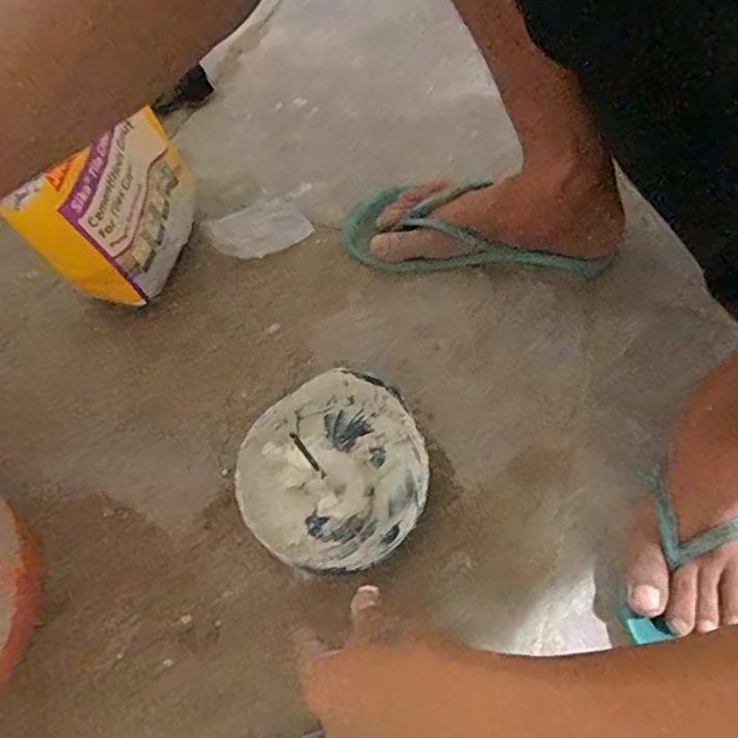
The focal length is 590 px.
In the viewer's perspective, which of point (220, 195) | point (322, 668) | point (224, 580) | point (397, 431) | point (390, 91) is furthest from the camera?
point (390, 91)

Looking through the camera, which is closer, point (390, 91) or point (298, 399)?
point (298, 399)

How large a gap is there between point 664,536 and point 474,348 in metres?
0.214

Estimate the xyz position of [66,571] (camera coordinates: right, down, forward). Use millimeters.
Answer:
(-218, 146, 441)

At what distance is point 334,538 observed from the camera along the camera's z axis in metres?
0.451

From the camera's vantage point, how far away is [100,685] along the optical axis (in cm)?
40.5

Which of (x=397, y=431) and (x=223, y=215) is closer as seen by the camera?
(x=397, y=431)

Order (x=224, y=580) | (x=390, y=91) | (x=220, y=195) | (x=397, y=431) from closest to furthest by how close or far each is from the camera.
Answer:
(x=224, y=580)
(x=397, y=431)
(x=220, y=195)
(x=390, y=91)

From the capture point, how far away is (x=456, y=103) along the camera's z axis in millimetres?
705

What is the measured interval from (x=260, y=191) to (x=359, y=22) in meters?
0.343

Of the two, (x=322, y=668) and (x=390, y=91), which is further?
(x=390, y=91)

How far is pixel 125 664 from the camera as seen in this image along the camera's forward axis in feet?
1.351

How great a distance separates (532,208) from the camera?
1.730ft

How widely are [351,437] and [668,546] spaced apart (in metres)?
0.245

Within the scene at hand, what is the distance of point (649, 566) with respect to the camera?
1.343 feet

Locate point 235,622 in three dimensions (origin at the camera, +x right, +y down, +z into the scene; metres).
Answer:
(-0.094, 0.178, 0.429)

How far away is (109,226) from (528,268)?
37.5 centimetres

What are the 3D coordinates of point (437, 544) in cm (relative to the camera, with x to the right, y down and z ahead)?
(5.2, 13.1, 44.8)

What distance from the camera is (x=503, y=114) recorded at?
0.675m

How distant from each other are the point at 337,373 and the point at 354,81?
45.9 centimetres

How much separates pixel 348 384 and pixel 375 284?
0.136 m

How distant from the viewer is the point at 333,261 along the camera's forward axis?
587 mm

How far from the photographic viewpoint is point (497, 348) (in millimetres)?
537
